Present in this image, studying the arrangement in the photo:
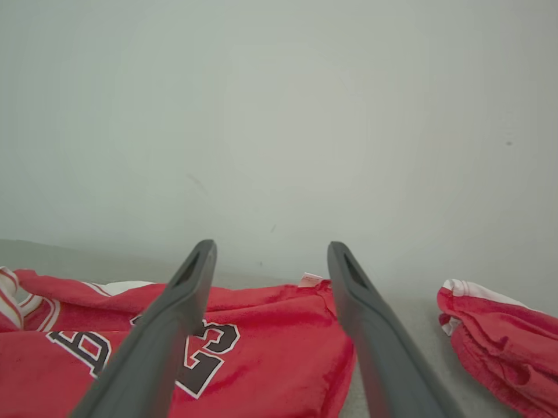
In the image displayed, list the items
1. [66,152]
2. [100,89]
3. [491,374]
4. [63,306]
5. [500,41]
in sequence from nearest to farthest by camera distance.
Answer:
1. [491,374]
2. [63,306]
3. [500,41]
4. [100,89]
5. [66,152]

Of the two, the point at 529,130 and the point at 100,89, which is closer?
the point at 529,130

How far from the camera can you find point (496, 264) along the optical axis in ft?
1.700

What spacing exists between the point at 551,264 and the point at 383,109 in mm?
413

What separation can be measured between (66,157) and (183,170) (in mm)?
284

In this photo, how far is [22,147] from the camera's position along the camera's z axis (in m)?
0.629

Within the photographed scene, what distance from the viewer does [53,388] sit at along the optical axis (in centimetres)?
21.1

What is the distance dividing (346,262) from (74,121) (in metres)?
0.681

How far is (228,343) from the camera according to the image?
0.280m

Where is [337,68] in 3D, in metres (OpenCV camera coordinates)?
(0.092, -0.220, 0.446)

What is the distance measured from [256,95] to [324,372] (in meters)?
0.420

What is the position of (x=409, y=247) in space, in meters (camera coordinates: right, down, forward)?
(0.245, 0.072, 0.539)

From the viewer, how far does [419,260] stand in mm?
546

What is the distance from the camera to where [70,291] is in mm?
289

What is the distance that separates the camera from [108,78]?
522 mm

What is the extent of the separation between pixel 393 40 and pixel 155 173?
0.487 meters

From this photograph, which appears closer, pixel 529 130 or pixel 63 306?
pixel 63 306

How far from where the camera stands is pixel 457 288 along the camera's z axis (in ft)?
1.074

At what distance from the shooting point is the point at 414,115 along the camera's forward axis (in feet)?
1.474

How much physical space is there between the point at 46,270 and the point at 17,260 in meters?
0.068

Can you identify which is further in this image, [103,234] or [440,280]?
[103,234]

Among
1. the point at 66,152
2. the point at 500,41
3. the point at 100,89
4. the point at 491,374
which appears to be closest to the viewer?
the point at 491,374

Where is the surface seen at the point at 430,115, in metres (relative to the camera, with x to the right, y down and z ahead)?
(0.237, -0.146, 0.444)
